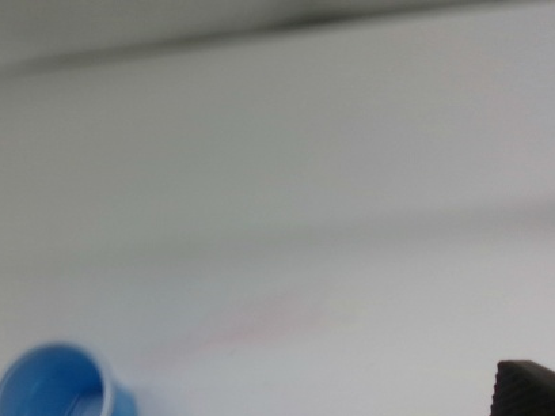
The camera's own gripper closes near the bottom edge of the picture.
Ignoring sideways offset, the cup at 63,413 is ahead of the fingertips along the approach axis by 0.23 metres.
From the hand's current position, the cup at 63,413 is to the left.
